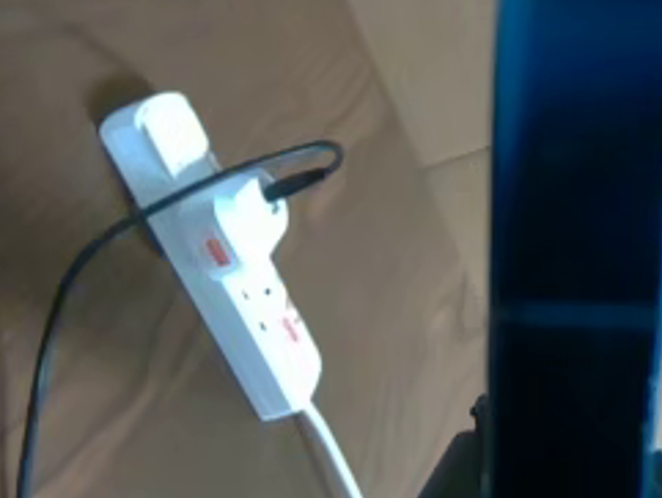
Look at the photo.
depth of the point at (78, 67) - 0.533 metres
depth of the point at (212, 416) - 0.550 metres
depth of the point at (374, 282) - 0.786 metres
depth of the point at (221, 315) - 0.556 metres
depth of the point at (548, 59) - 0.051 metres
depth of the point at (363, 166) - 0.840 metres
